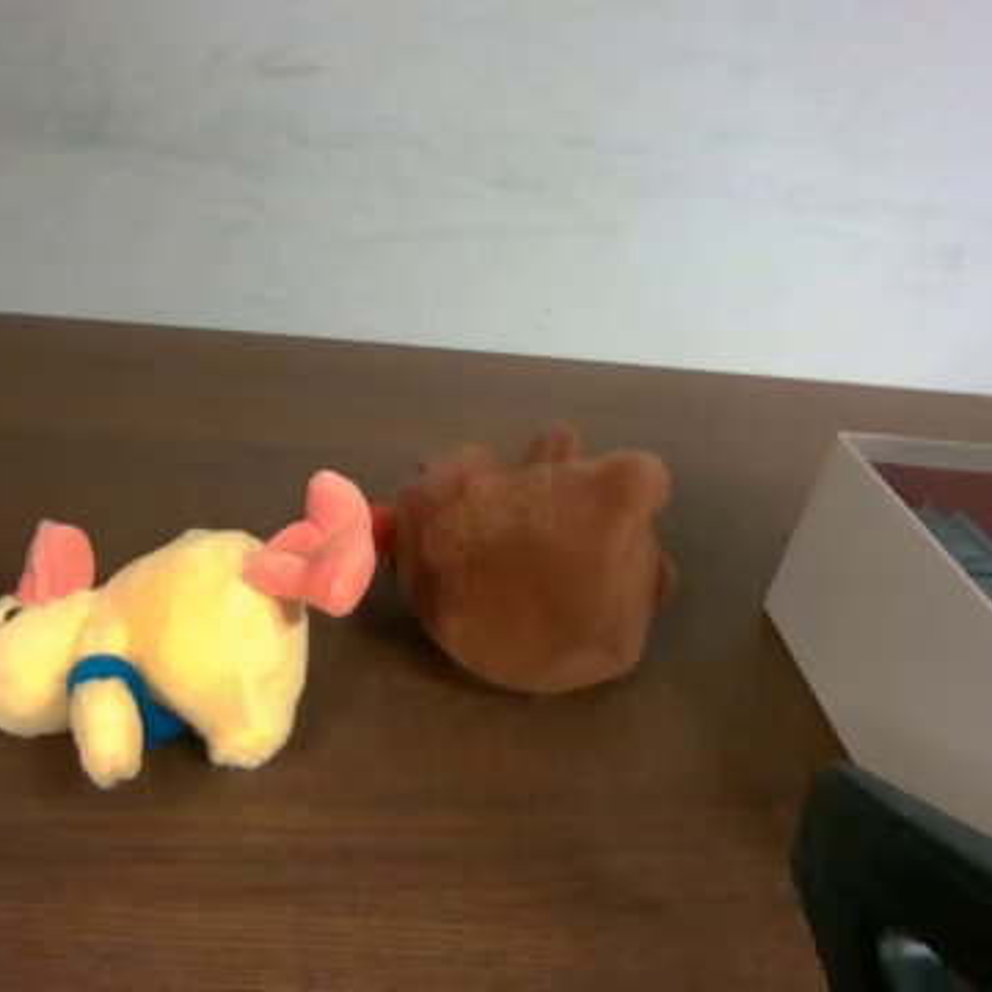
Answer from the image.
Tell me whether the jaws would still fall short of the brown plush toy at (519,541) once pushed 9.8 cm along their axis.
yes
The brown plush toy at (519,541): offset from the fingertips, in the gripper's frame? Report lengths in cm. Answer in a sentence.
Move the gripper 5.1 cm to the right, 8.6 cm down and 21.7 cm forward.
